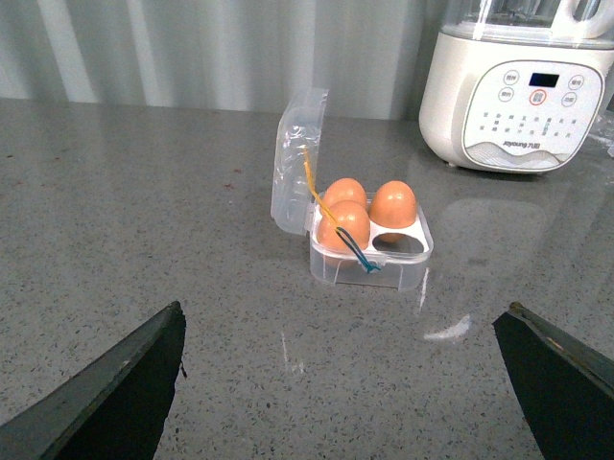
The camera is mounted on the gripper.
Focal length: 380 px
Prompt: How far away does the surface at (x=526, y=381) sit from the point where this was shot?
Response: About 0.089 metres.

Prompt: How far away does the white kitchen appliance at (x=517, y=86) sit from the point where this was shot?
Response: About 0.443 metres.

Prompt: How far away does the surface at (x=76, y=108) sit from the point where this was shot?
Response: About 0.716 metres.

Prompt: How far away does the surface at (x=282, y=148) sit from the point where this was shot?
Response: About 0.262 metres.

Prompt: How far away does the surface at (x=70, y=327) sit from the point where this was shot?
Response: About 0.264 metres.

Prompt: How far away does the surface at (x=575, y=215) sit from the point where this was shot?
Response: About 0.443 metres.

Prompt: So how far away from us is the surface at (x=351, y=366) in this picture?
Response: Estimated at 0.247 metres.

